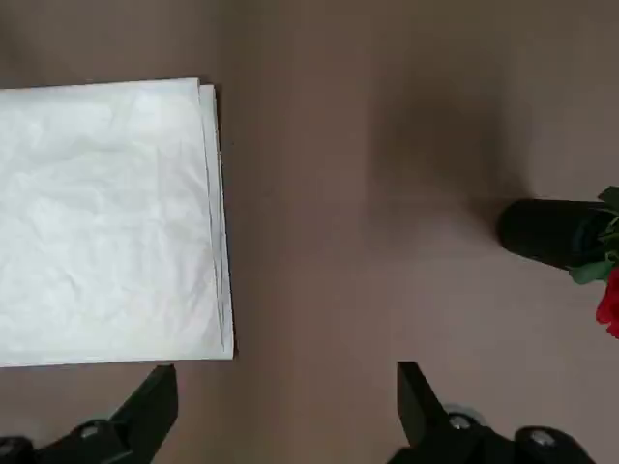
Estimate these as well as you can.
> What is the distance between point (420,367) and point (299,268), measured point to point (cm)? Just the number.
27.6
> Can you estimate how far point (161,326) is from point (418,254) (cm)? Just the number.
45.9
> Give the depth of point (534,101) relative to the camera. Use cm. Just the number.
60.3
